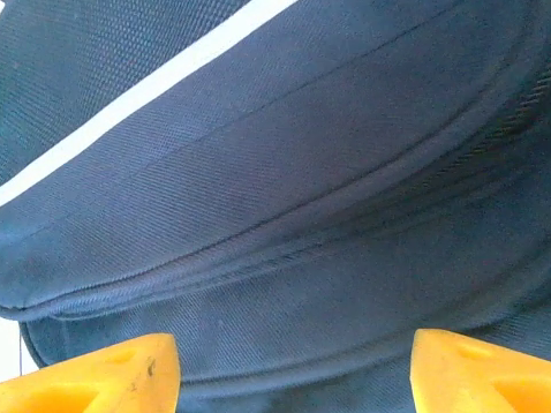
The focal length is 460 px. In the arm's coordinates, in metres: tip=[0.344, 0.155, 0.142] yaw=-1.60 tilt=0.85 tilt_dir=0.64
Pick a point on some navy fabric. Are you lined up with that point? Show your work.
Navy fabric: pixel (419, 152)
Going straight down, the gripper lands at: (390, 326)
Error right in the image ≈ 0.018 m
Error up in the image ≈ 0.046 m
Image right, in the arm's axes = (cos(yaw), sin(yaw)) = (cos(-1.60), sin(-1.60)) = (-0.029, -1.000)
Image up, in the arm's axes = (-sin(yaw), cos(yaw)) = (1.000, -0.029)
Move = error right × image right + error up × image up = 0.018 × (-0.029, -1.000) + 0.046 × (1.000, -0.029) = (0.045, -0.019) m
Goal = tip + move = (0.344, 0.155) + (0.045, -0.019) = (0.389, 0.136) m
Length of the move = √(0.045² + (-0.019)²) = 0.049 m
Lined up (within 0.02 m)? 0.049 ≥ 0.02, so no
